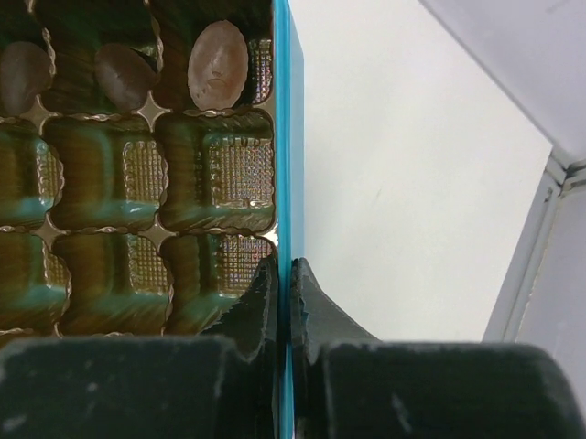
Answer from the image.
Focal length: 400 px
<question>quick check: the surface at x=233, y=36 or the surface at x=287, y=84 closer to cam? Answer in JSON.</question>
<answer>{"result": "surface at x=287, y=84"}</answer>
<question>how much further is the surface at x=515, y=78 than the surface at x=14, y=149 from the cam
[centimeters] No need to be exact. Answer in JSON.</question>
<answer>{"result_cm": 30}</answer>
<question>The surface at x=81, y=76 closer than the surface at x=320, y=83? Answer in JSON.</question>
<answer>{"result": true}</answer>
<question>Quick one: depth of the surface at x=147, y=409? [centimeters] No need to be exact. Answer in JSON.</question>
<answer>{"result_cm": 3}</answer>
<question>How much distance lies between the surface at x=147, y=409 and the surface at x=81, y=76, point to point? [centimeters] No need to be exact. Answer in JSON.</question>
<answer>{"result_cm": 20}</answer>
